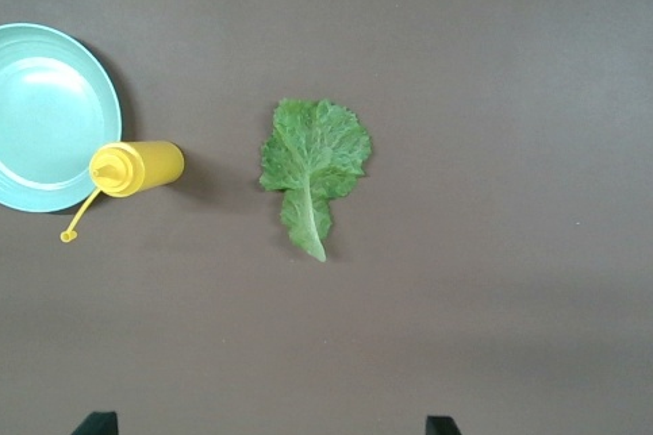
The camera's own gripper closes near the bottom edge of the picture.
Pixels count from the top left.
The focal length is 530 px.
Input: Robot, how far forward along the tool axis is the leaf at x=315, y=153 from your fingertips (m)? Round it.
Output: around 0.41 m
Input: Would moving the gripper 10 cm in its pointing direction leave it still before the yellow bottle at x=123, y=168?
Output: yes
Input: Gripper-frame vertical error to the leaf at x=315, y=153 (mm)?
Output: up: 103 mm
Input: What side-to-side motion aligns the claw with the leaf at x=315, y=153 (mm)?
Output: right: 19 mm
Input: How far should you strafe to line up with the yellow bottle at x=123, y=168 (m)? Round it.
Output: left: 0.14 m
